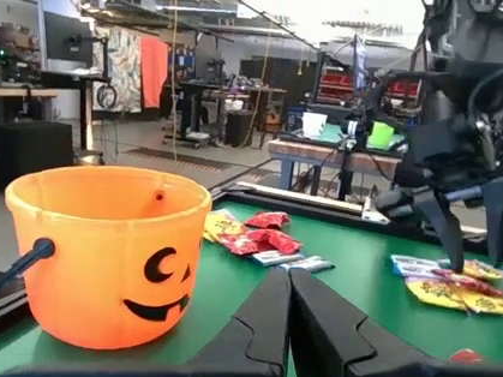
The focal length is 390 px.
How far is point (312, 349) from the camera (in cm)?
7.8
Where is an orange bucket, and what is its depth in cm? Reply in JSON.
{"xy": [91, 276], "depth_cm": 29.4}
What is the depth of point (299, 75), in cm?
543.4
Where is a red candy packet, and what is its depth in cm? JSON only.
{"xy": [268, 220], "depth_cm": 69.7}
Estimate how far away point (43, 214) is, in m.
0.28
